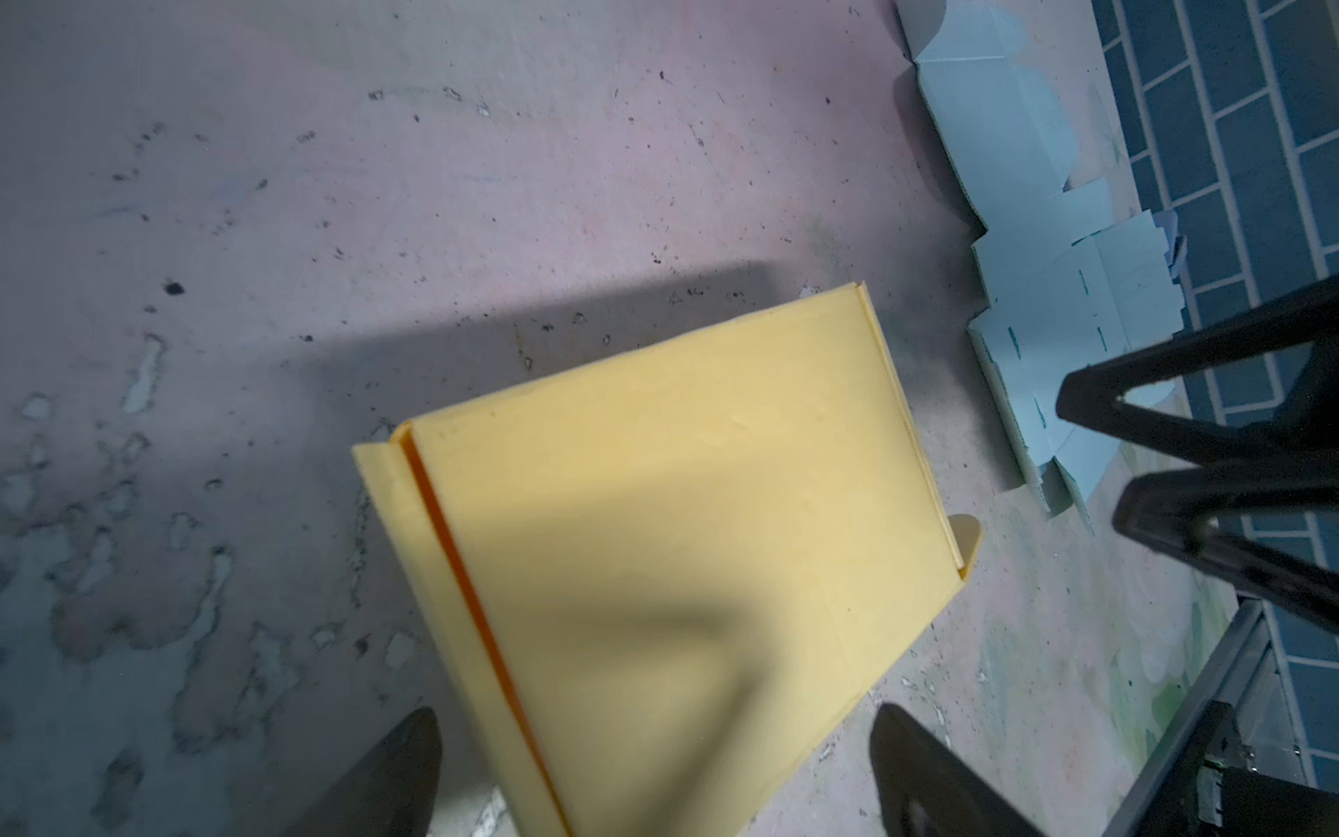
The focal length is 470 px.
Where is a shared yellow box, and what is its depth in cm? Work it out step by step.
Pixel: (674, 549)
Endpoints: (607, 359), (791, 774)
Span in pixels = √((791 − 607)² + (774 − 359)²) = 454 px
True span ≈ 10.2 cm
Depth = focal length × true span / span in pixels = 470 × 10.2 / 454 = 10.6 cm
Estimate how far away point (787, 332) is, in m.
0.14
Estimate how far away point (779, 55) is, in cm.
22.2
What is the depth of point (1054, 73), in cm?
40.6
